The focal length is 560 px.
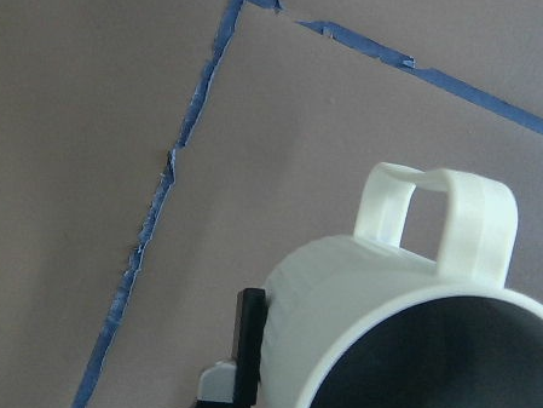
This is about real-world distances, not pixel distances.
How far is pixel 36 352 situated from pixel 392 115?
276 millimetres

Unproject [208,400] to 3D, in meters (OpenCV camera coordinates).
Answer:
(-0.020, 0.061, 0.179)

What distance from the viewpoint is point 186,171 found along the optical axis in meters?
0.350

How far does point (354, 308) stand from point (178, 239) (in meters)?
0.203

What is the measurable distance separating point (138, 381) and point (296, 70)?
8.97 inches

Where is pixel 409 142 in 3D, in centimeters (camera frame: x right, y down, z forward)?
(9.3, -4.2, 38.6)

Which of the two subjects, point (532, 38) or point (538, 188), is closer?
point (532, 38)

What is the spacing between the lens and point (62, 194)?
33.3cm

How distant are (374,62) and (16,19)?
0.220 m

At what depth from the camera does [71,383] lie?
1.185 ft

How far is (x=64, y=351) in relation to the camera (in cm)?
35.5

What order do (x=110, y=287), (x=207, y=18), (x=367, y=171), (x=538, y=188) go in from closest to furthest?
(x=207, y=18)
(x=110, y=287)
(x=367, y=171)
(x=538, y=188)

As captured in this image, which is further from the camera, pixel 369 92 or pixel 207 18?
pixel 369 92

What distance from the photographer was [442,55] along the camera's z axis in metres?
0.378

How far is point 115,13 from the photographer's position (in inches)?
12.50

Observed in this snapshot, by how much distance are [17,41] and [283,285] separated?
0.703 feet

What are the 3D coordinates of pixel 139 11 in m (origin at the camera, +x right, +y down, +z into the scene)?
(-0.077, -0.113, 0.321)

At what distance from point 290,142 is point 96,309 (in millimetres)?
164

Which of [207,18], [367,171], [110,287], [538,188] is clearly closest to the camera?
[207,18]

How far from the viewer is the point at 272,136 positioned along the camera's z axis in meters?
0.359

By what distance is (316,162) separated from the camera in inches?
14.64

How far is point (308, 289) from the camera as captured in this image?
19.9 centimetres

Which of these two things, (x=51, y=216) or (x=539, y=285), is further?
(x=539, y=285)
